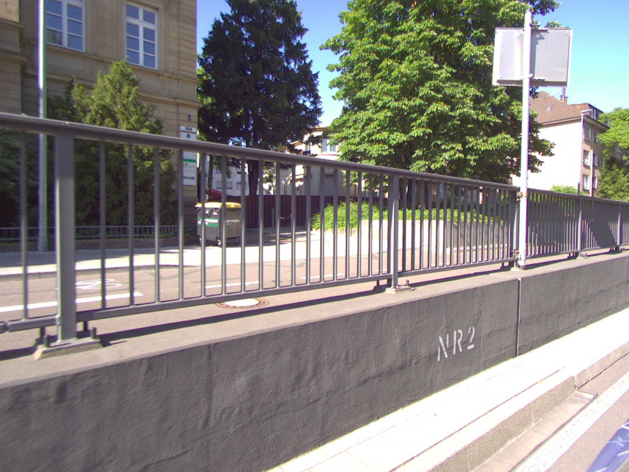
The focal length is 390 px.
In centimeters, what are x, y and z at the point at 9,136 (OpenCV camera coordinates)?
(-847, -265, 1099)

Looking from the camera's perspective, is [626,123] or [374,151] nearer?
[374,151]

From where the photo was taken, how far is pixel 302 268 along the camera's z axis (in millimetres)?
8677

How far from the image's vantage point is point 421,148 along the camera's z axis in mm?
14832

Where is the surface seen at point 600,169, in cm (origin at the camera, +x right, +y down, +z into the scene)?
(3593, -803, 4922)

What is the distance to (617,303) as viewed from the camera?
661cm

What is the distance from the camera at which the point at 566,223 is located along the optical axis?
589 cm

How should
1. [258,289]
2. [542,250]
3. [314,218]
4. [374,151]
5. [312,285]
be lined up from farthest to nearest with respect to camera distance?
[374,151], [312,285], [258,289], [542,250], [314,218]

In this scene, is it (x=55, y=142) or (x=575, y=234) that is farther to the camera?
(x=55, y=142)

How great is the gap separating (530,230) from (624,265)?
303 centimetres

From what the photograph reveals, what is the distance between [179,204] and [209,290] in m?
8.39

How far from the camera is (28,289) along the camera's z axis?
591cm

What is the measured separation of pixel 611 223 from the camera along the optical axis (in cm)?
748

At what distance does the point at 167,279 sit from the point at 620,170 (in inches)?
2165

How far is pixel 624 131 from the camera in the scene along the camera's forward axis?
145 feet

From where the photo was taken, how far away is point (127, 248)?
10576 millimetres

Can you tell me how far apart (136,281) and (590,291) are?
22.7 feet

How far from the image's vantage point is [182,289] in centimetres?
608

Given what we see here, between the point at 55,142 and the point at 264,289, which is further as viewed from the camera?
the point at 55,142

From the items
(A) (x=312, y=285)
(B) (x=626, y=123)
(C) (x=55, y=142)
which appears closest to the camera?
(A) (x=312, y=285)

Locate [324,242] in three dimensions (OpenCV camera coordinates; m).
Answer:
(0.08, 0.05, 2.97)

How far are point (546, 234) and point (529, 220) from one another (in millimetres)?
681

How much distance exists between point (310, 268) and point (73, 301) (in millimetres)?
4491
